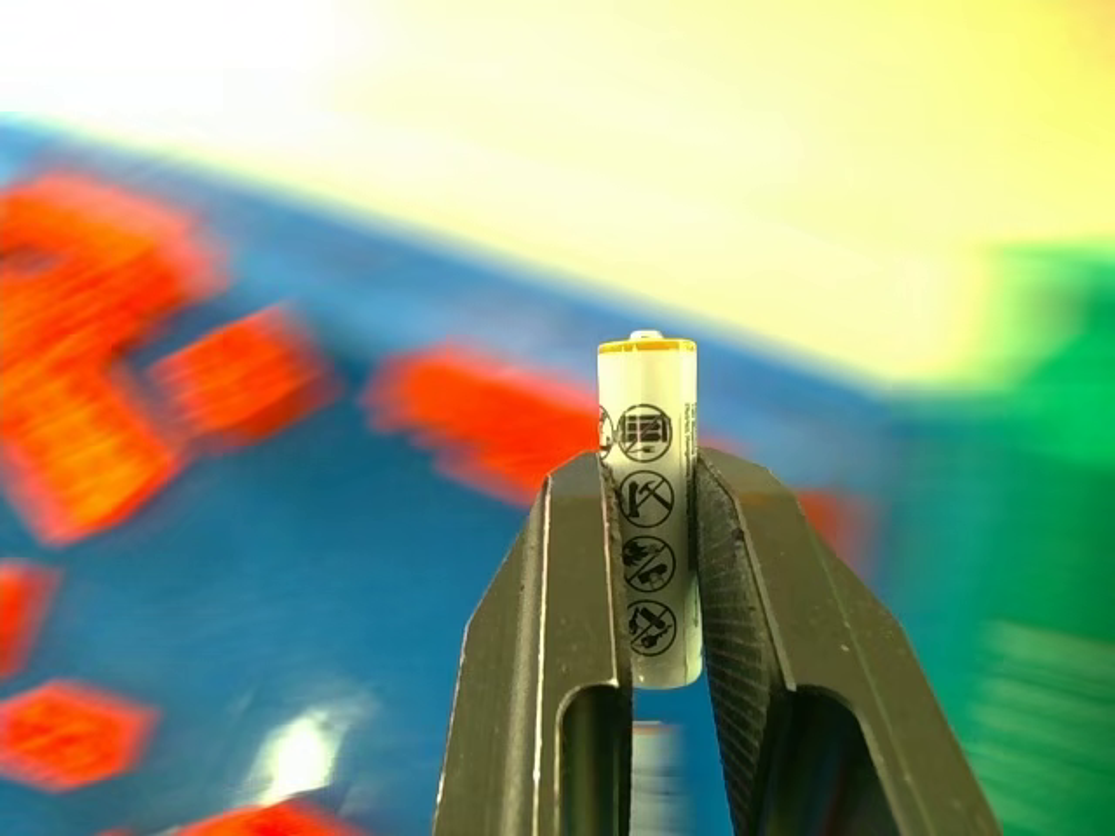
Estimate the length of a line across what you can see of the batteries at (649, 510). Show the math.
Physical size ≈ 5.0 cm
Endpoints: (647, 330), (652, 688)
Apparent size = sqrt((652 - 647)^2 + (688 - 330)^2) = 358 px
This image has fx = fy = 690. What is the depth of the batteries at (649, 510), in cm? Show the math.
Depth = focal length * physical size / apparent size = 690 * 5.0 / 358 = 9.6 cm
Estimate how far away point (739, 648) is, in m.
0.07
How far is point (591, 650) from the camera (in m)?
0.06
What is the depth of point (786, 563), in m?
0.07
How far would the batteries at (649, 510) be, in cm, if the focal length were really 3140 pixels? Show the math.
Depth = focal length * physical size / apparent size = 3140 * 5.0 / 358 = 43.9 cm
